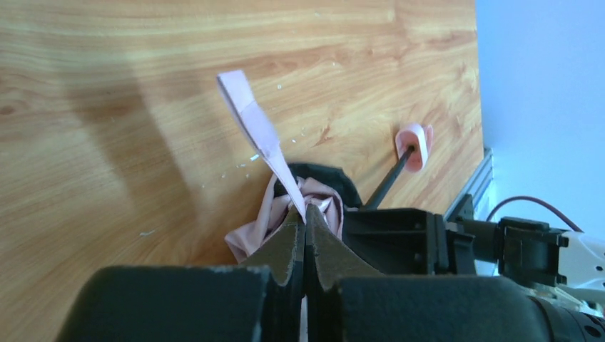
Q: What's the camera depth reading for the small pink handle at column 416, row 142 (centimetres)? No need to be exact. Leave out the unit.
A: 35
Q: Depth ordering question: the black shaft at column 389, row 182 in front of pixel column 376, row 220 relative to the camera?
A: No
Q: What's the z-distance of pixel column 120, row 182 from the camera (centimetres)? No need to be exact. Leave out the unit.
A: 14
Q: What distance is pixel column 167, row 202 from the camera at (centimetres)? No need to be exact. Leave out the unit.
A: 16
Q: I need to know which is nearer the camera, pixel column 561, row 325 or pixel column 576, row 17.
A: pixel column 561, row 325
